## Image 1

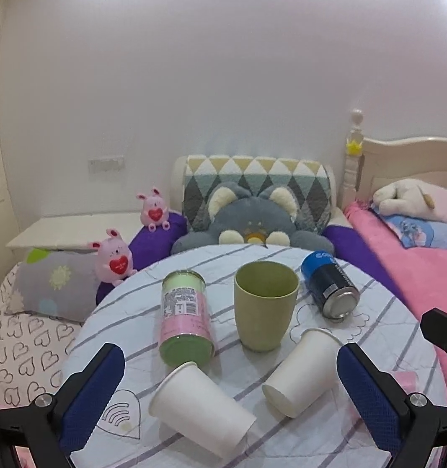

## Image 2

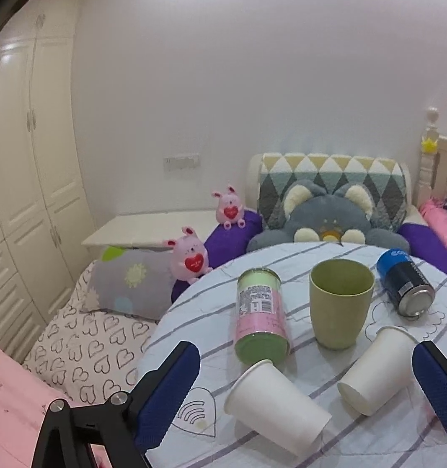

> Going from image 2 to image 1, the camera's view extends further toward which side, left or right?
right
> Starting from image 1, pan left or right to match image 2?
left
